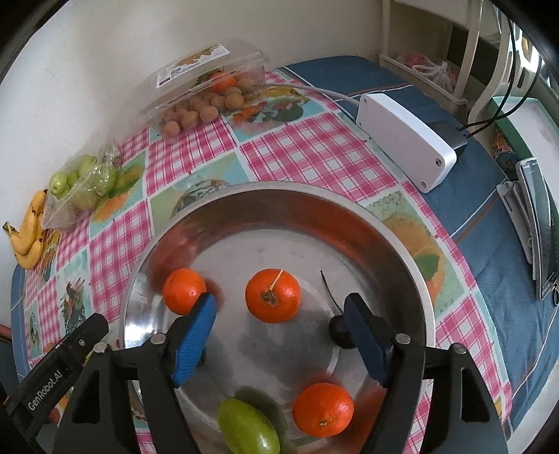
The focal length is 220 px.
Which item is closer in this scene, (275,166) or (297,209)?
(297,209)

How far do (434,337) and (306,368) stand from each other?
9.2 centimetres

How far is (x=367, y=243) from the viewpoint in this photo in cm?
14.1

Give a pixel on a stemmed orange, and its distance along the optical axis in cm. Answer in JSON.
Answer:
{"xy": [273, 295], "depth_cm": 12.7}

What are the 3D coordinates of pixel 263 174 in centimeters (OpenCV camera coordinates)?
(-1.4, -6.4, 20.3)

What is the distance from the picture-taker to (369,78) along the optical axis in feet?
0.861

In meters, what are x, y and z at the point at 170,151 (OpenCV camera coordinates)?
(-0.148, -0.121, 0.249)

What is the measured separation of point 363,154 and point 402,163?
0.042 metres

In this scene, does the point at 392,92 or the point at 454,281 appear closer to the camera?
the point at 454,281

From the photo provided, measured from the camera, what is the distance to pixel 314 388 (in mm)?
112

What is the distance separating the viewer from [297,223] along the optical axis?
0.167 meters

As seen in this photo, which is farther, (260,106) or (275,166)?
(260,106)

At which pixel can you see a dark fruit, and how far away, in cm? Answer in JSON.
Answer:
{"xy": [339, 332], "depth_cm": 12.7}

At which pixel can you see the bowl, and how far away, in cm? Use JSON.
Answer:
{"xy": [280, 196], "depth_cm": 15.9}

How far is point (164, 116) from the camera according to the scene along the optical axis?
0.209m

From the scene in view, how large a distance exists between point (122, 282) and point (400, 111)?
0.339 m

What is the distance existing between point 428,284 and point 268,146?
0.672 feet

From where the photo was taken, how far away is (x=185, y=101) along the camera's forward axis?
0.204 m

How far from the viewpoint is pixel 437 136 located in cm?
14.0

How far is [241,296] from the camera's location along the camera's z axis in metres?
0.163
